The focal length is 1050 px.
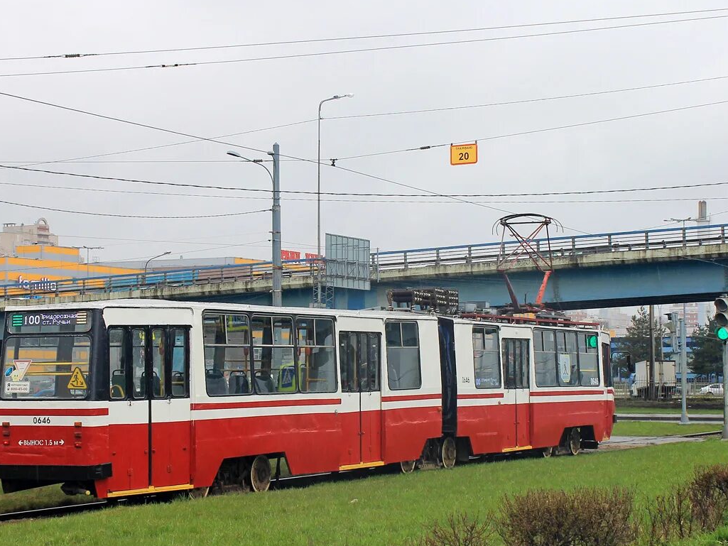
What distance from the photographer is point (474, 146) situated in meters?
29.0

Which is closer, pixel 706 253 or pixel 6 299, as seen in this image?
pixel 706 253

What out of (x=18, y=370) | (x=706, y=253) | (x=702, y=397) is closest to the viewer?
(x=18, y=370)

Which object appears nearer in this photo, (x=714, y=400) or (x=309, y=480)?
(x=309, y=480)

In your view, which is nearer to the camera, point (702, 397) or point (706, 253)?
point (706, 253)

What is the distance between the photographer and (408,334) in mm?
20411

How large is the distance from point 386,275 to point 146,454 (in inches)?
1453

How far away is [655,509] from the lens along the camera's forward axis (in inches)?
415

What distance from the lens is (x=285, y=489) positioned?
16.5m

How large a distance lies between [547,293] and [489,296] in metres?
2.81

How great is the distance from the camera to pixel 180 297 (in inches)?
2260

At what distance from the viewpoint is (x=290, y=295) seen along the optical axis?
176 feet

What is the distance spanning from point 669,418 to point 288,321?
3360 cm

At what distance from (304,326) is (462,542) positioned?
9553 mm

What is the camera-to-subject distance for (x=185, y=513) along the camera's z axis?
12.3m

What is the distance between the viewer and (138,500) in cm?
1566

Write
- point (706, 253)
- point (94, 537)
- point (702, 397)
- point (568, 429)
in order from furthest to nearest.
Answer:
point (702, 397)
point (706, 253)
point (568, 429)
point (94, 537)

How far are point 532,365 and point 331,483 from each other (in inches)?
329

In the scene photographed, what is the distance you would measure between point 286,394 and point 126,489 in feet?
11.8

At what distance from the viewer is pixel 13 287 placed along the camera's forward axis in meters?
65.2

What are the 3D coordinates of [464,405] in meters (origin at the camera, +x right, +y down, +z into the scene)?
(2.09, 2.76, 21.80)

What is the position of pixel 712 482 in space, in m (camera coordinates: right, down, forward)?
(3.59, 2.16, 10.91)

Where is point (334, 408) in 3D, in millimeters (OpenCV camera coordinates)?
(-513, 2386, 18357)
